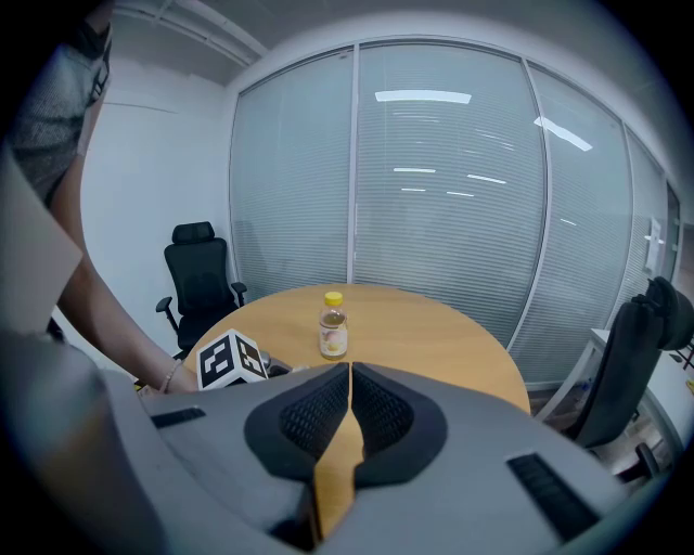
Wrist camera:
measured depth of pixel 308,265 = 42.0 inches.
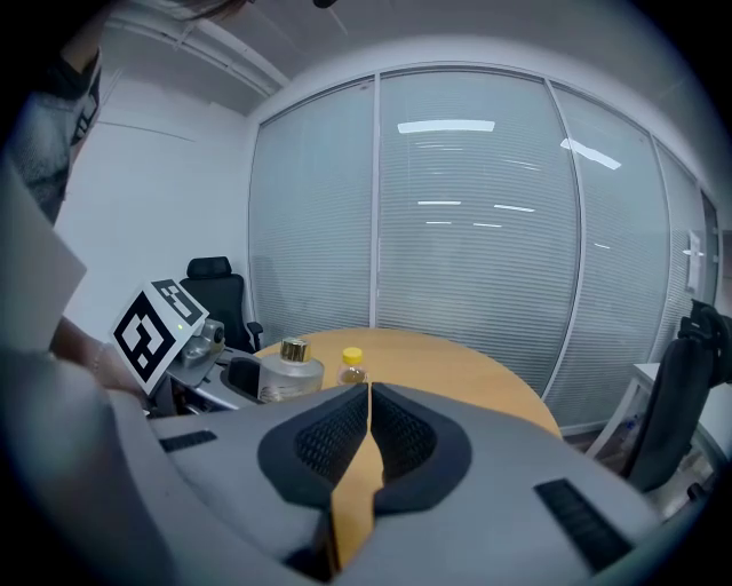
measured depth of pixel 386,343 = 29.5 inches.
